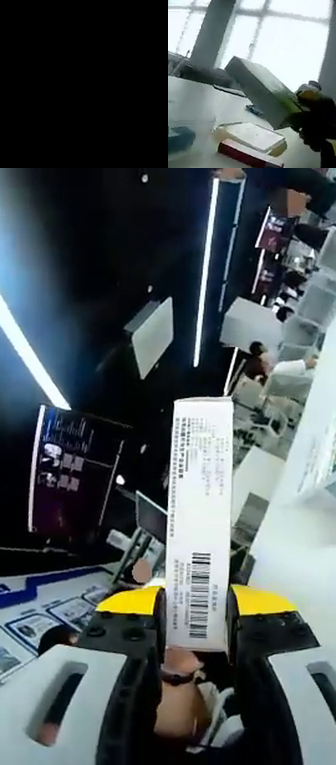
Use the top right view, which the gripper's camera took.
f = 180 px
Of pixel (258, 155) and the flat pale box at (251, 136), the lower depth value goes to pixel (258, 155).
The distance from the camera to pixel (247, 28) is 10.2 ft.
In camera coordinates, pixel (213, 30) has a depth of 11.3 ft.
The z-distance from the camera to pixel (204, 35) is 11.6 ft.
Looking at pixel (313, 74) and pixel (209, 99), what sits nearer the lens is pixel (209, 99).
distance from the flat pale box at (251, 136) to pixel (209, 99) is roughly 1.7 ft
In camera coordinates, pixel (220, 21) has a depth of 11.1 ft.
